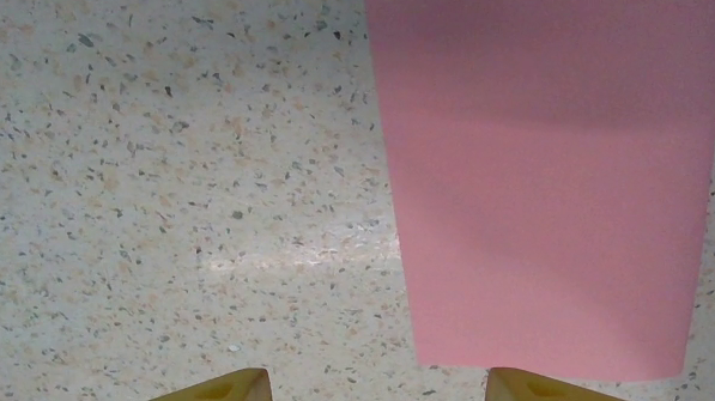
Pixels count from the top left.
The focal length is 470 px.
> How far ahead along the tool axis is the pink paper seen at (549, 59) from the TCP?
About 8.4cm, forward only.
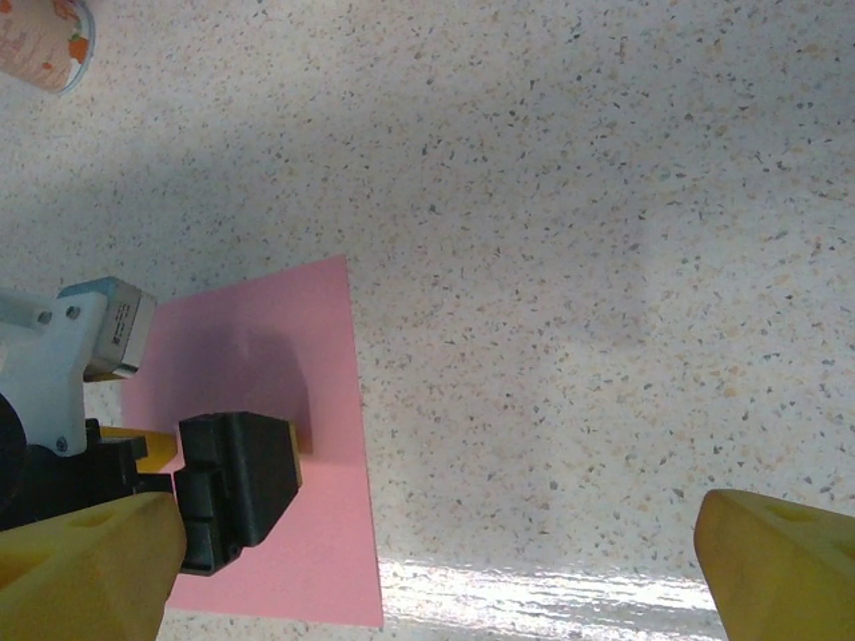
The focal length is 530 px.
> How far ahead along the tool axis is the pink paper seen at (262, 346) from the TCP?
About 20.2cm, forward only.
